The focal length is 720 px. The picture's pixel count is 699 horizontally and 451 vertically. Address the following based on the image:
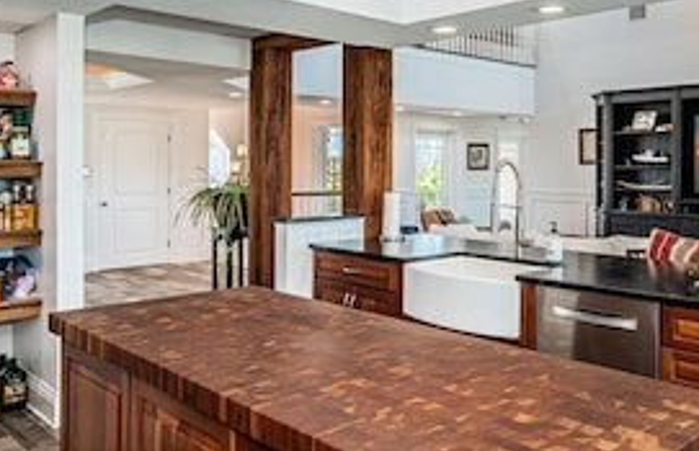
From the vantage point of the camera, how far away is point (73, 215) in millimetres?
4341

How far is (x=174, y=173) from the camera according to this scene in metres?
10.5

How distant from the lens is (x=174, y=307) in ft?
8.42

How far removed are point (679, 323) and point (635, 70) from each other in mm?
7252

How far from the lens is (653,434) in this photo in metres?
1.28

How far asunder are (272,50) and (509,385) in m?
4.99

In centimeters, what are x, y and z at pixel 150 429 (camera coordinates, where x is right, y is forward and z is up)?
(-48, 195, -51)

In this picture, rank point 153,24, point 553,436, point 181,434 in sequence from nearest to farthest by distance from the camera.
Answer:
point 553,436 < point 181,434 < point 153,24

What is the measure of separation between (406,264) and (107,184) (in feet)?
22.6

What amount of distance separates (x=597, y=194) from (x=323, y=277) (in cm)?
570

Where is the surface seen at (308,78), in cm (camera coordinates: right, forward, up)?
(-40, 810, 164)

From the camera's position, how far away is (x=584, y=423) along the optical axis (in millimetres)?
1349

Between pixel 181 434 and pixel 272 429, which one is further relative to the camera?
pixel 181 434

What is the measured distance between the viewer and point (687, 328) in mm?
2557

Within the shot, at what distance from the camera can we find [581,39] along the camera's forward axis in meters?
9.57

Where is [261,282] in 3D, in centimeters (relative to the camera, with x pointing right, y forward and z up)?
(-69, 631, -47)

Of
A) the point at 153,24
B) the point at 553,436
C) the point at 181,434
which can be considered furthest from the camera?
the point at 153,24

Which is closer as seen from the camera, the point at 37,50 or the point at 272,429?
the point at 272,429

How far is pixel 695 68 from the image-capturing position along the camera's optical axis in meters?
8.26

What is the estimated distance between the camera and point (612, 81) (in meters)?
9.23

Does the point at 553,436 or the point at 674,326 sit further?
the point at 674,326

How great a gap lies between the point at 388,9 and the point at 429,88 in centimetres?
476

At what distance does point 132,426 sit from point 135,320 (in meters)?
0.42
